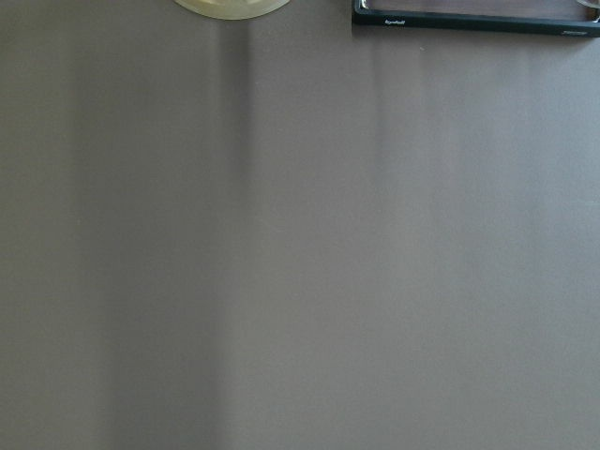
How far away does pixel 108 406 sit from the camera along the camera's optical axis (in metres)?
0.335

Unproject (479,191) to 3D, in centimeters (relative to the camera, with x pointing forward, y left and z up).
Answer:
(35.0, -14.4, 2.6)

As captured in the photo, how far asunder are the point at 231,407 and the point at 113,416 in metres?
0.090

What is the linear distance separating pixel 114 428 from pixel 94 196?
181 mm

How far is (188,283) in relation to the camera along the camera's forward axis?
34.0 cm

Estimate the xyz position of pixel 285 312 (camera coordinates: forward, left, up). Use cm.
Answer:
(34.2, 1.2, -7.0)

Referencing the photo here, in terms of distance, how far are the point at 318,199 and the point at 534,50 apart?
0.216 metres

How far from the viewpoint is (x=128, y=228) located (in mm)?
340

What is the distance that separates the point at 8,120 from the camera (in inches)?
13.39

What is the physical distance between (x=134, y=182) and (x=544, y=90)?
1.111 feet

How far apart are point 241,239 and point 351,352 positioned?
12.5cm

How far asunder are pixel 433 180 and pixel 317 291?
0.423ft

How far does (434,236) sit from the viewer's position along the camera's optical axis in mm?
348

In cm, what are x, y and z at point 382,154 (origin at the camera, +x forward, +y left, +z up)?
(34.9, -6.6, 5.6)

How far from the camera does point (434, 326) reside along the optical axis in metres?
0.345

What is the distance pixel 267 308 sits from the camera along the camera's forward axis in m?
0.342

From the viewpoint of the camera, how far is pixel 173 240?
13.43 inches

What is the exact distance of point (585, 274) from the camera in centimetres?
35.0
